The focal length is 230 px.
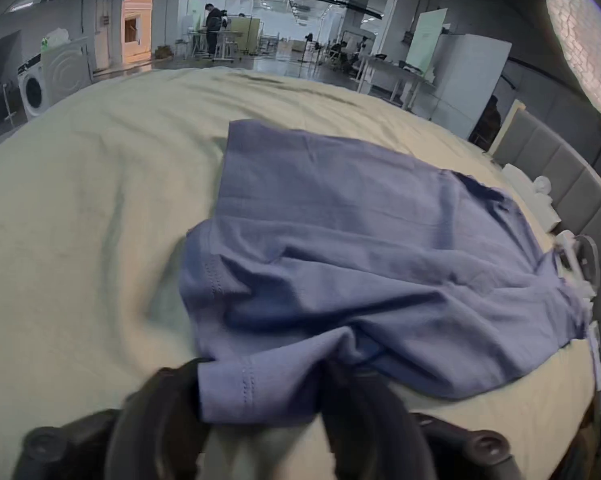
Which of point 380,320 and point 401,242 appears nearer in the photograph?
point 380,320

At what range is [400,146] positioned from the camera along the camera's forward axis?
14.75 inches

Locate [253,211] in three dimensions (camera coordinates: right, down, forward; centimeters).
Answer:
(-3.4, -2.1, 16.4)

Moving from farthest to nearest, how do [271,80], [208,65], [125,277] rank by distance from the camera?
[208,65]
[271,80]
[125,277]

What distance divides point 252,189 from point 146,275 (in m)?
0.10

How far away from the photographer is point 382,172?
0.25 meters

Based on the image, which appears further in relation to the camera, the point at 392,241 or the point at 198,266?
the point at 392,241

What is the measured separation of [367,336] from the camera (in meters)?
0.14

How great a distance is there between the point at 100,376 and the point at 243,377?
7.6 centimetres

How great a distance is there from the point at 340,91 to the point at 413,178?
20.44 inches

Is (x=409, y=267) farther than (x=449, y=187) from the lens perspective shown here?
No

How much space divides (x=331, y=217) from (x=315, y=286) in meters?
0.06

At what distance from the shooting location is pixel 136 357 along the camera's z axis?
0.272 feet

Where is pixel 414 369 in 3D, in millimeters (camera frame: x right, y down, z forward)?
(87, 92, 138)

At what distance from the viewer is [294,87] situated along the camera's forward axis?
0.52m

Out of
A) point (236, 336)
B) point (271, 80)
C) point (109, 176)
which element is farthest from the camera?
point (271, 80)

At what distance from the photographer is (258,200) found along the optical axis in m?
0.17

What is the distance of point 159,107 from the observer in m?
0.29

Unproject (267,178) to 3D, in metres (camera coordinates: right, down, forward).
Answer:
(-0.028, -0.053, 0.192)

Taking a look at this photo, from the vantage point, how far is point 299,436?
0.360 ft

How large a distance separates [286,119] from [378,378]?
34.1 centimetres

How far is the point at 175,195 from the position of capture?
0.529 ft

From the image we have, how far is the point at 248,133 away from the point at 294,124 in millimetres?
115
